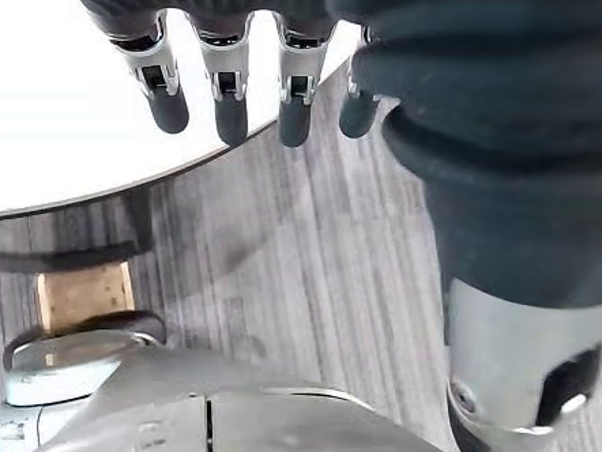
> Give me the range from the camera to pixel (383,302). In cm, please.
Pixel (383,302) sits about 72.2cm away.
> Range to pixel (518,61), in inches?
It's roughly 2.1in from the lens.
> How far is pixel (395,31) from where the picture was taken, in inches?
It's roughly 2.5in from the lens.
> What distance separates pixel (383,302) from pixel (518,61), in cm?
About 69.6cm, straight-line.
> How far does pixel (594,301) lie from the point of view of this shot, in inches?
2.9in from the camera.
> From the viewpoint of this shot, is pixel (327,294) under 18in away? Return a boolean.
false
